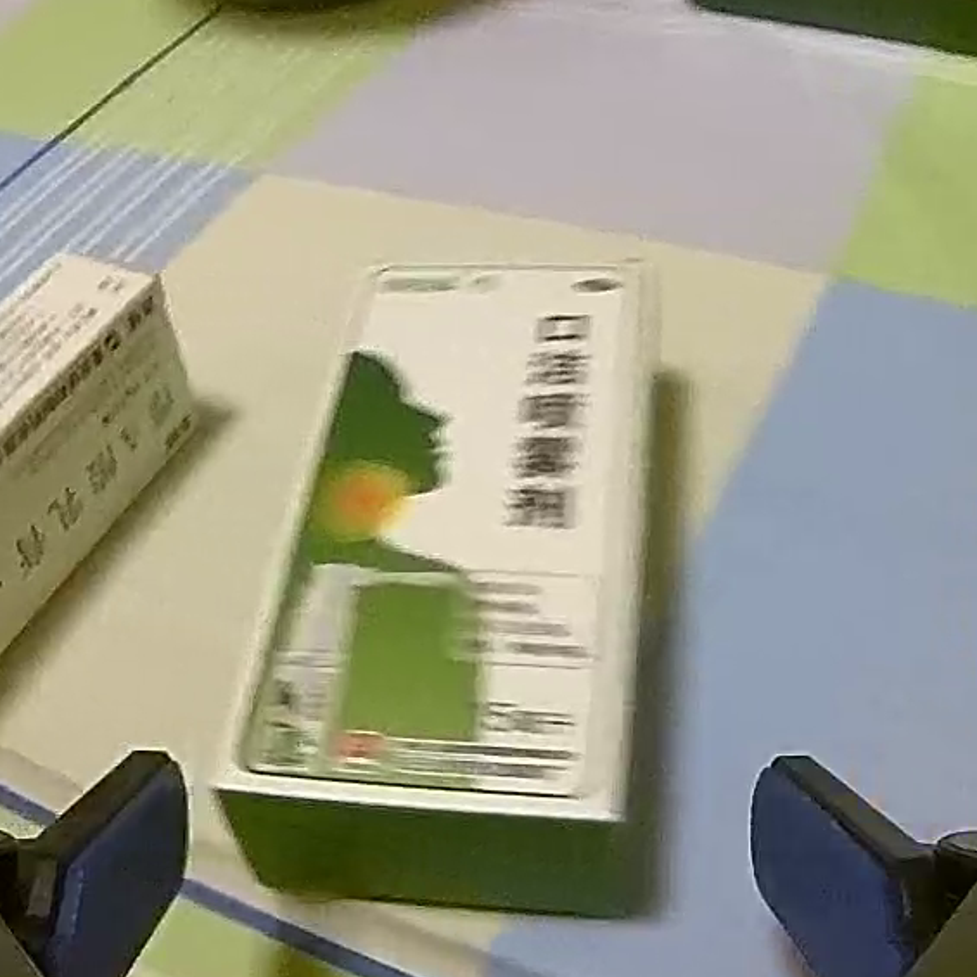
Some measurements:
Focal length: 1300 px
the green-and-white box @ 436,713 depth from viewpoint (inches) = 7
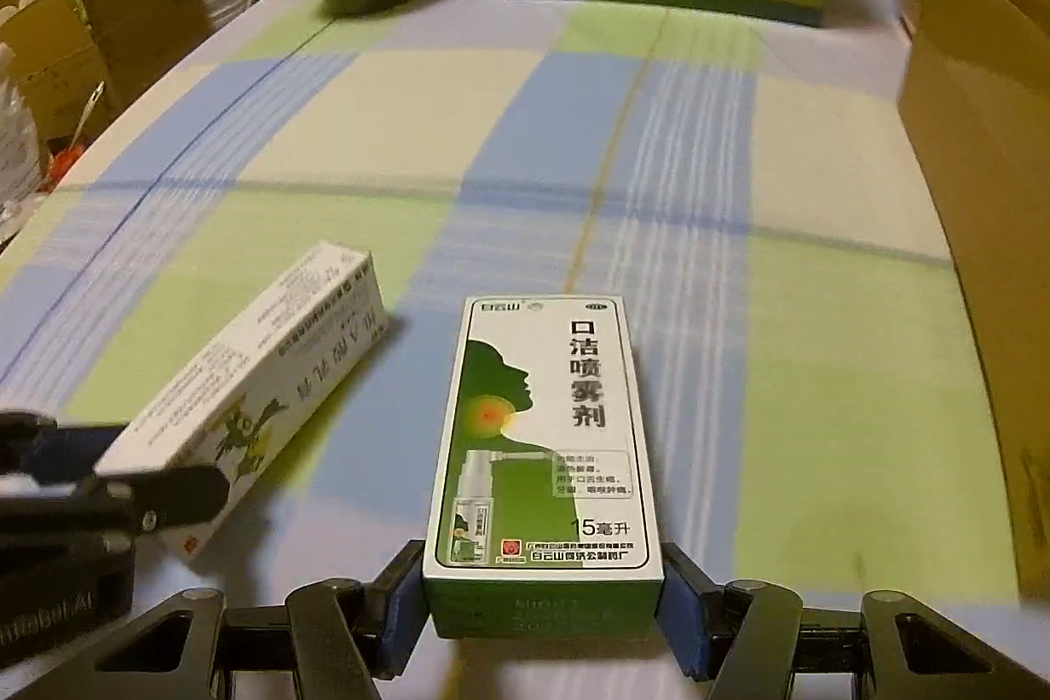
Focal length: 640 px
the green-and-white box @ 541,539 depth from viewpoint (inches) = 5
